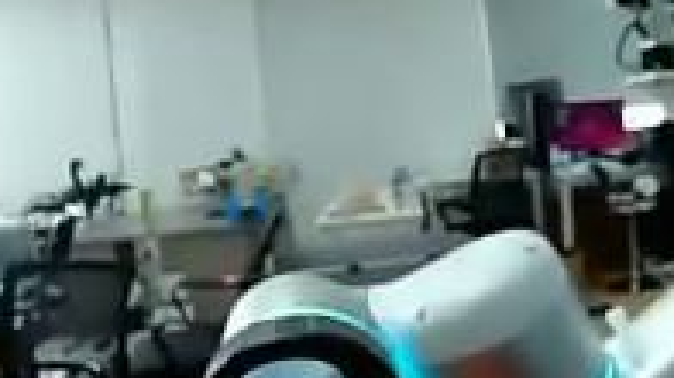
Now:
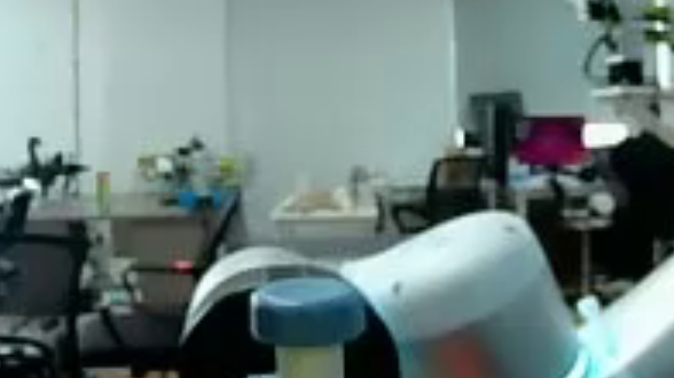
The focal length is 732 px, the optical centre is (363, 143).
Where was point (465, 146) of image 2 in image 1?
[507, 137]
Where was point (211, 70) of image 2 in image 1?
[247, 80]
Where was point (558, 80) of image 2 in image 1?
[595, 65]
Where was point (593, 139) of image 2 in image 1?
[633, 121]
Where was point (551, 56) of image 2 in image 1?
[587, 41]
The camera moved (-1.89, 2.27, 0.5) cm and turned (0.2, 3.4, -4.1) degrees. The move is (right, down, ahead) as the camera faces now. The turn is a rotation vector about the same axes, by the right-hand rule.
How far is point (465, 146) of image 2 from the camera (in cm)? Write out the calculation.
Same point in image 1: (507, 137)
Lens distortion: small
Without the rotation = (507, 137) rotated by (-0.2, -3.4, 4.1) degrees = (462, 148)
Shift in x = 462 - 465 = -3 px, too small to triangulate
Depth ≈ 512.6 cm
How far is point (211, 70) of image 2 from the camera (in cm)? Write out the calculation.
Same point in image 1: (247, 80)
Lens distortion: small
Without the rotation = (247, 80) rotated by (-0.2, -3.4, 4.1) degrees = (207, 72)
Shift in x = 207 - 211 = -4 px, too small to triangulate
Depth ≈ 477.3 cm
